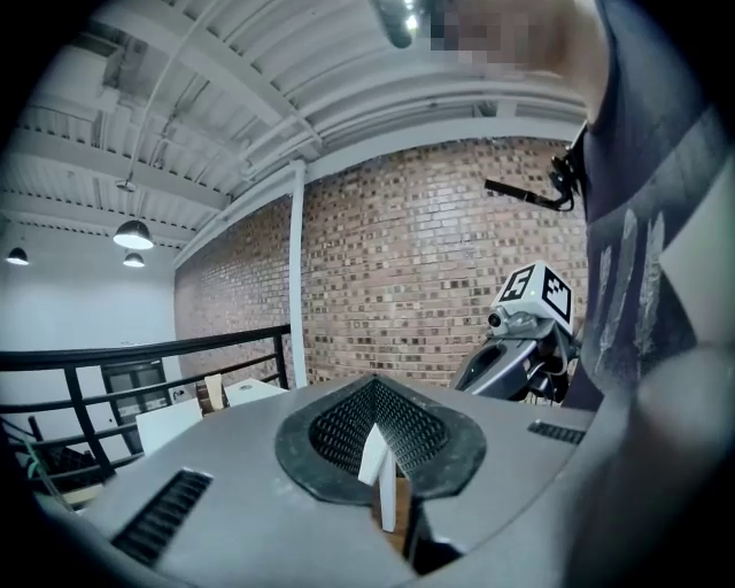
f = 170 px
* **straight-line distance point (386, 361) to point (401, 234) (centimetres):** 93
* **more distant: point (379, 342) or point (466, 340):** point (379, 342)
* **point (401, 234) z distance from camera (centimetres):** 121
